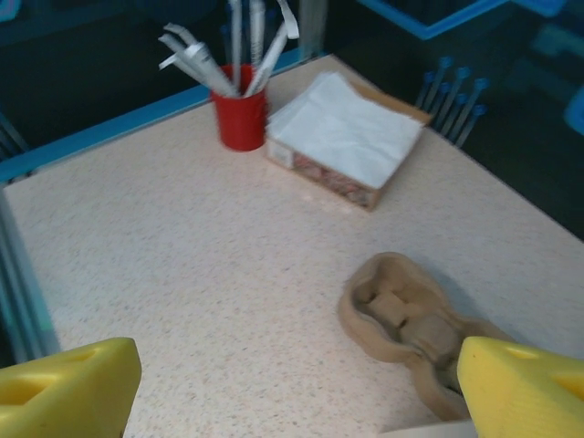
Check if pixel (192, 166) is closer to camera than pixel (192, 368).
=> no
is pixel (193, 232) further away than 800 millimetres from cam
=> no
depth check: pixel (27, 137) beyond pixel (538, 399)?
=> yes
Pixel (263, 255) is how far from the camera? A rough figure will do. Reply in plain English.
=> As far as I can tell, pixel (263, 255) is 527 millimetres from the camera.
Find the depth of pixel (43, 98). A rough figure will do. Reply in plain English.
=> The z-distance from the camera to pixel (43, 98) is 604 millimetres.
